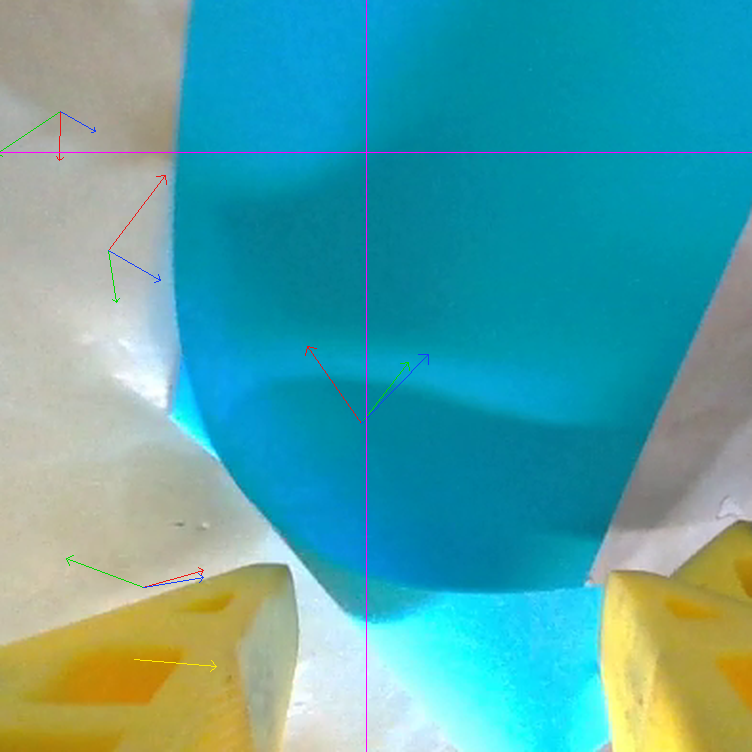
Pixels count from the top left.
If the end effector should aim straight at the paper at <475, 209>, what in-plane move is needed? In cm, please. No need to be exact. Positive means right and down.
[0, -4]
